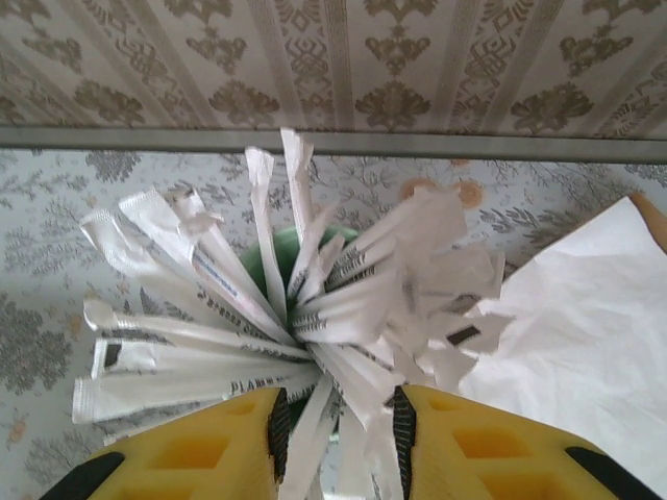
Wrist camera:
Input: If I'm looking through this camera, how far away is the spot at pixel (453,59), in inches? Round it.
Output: 12
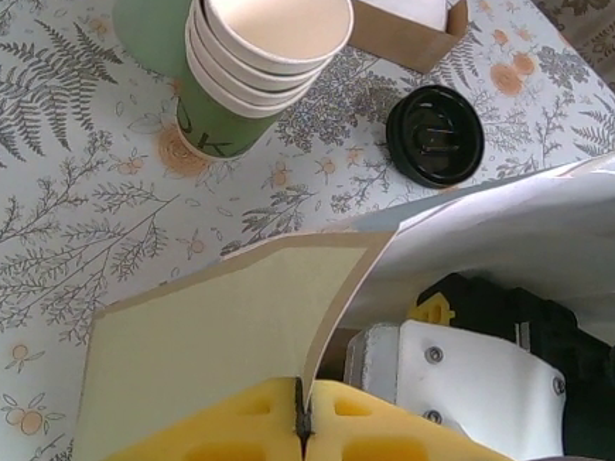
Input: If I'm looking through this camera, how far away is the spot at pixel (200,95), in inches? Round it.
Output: 14
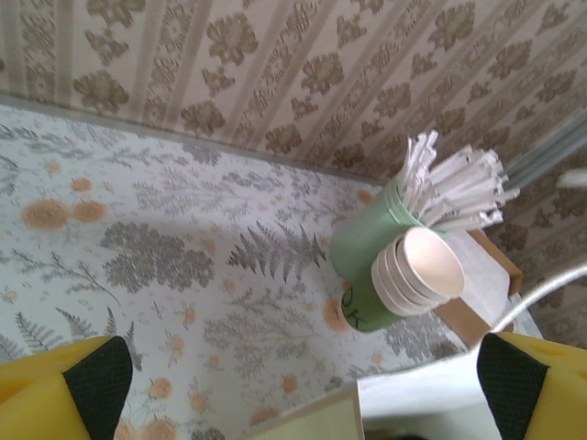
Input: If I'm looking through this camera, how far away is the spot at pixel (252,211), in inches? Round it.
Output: 21
